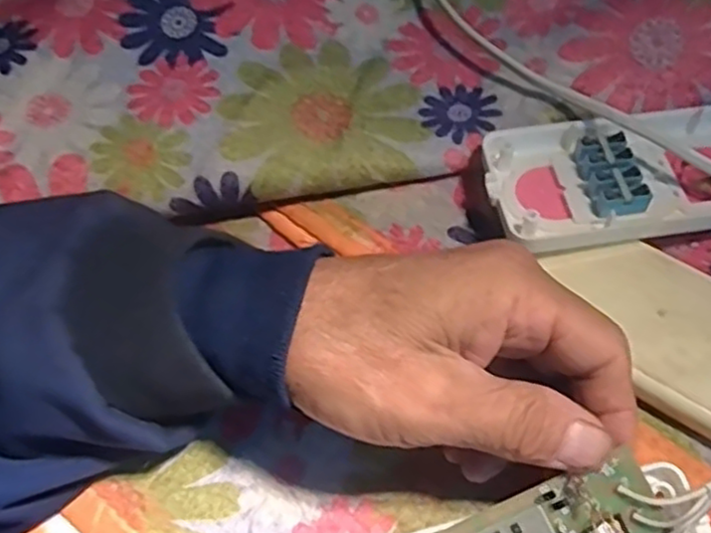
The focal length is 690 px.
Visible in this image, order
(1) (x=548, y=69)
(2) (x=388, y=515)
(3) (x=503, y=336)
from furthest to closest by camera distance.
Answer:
(1) (x=548, y=69) > (2) (x=388, y=515) > (3) (x=503, y=336)

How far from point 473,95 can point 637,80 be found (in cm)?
7.2

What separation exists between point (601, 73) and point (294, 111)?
0.446ft

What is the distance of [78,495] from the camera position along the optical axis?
10.88 inches

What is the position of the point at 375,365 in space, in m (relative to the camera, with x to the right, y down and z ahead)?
(0.006, 0.029, 0.202)

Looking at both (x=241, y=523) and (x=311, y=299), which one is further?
(x=241, y=523)

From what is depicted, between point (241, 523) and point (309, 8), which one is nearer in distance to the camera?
point (241, 523)

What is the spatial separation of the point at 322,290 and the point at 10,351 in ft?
0.320

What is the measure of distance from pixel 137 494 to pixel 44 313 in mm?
93

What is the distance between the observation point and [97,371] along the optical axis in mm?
221

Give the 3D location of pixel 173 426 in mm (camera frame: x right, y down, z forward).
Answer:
(-67, 59, 257)

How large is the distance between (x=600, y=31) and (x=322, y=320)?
0.650 ft

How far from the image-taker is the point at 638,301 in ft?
0.862

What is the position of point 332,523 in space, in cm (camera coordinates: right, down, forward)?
(-0.9, 10.0, 26.4)

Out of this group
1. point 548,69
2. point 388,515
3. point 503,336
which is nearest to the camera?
point 503,336

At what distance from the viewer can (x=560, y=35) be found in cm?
32.0

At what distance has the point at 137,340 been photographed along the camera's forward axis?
216 millimetres

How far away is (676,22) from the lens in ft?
0.997

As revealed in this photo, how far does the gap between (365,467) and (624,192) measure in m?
0.152

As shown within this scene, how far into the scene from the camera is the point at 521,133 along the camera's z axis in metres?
0.302

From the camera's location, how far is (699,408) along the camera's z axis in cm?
24.2

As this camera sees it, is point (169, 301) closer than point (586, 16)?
Yes

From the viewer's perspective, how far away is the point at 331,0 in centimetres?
34.9
